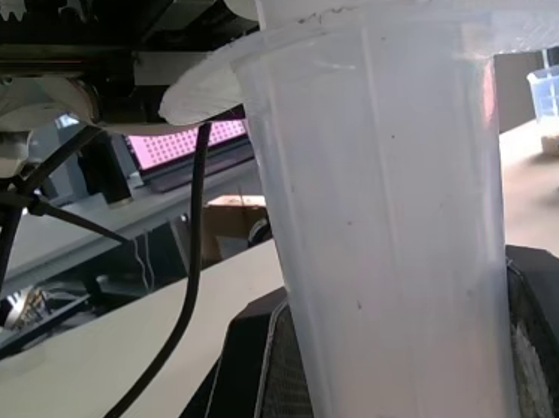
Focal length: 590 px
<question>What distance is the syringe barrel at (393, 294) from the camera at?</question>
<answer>Depth: 7.4 cm.</answer>
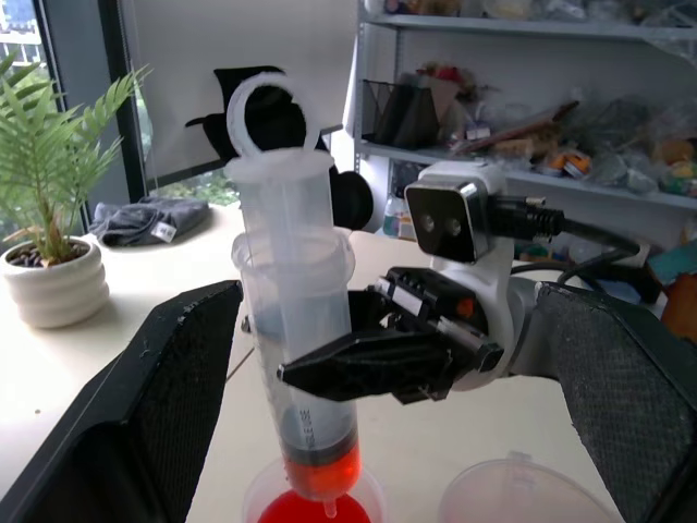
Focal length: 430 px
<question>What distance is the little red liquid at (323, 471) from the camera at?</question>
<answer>Depth: 20.4 cm.</answer>
